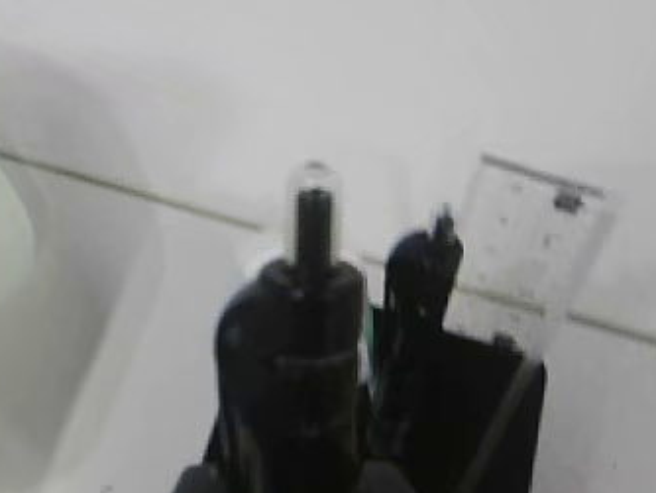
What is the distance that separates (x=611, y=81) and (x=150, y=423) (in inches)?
9.22

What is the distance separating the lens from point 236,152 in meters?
0.384

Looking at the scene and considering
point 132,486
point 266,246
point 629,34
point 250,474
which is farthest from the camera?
point 629,34

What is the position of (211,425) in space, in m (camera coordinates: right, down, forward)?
(-0.041, 0.062, 0.331)

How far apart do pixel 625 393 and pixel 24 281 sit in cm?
22.2

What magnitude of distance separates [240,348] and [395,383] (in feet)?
0.438

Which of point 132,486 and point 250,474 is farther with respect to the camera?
point 132,486

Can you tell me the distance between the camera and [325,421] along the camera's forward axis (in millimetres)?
109

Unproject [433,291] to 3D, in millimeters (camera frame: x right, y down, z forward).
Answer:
(24, 10, 218)

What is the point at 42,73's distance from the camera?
1.299 feet

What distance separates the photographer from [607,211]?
0.380 metres

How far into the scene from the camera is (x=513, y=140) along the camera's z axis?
393 millimetres

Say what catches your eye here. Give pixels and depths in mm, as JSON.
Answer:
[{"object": "pen", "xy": [303, 427], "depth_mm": 108}]

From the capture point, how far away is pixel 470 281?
226mm

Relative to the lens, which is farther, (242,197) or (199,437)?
(242,197)

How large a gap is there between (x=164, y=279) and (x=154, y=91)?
86 millimetres

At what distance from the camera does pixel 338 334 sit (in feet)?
0.353

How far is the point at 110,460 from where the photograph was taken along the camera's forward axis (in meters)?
0.323
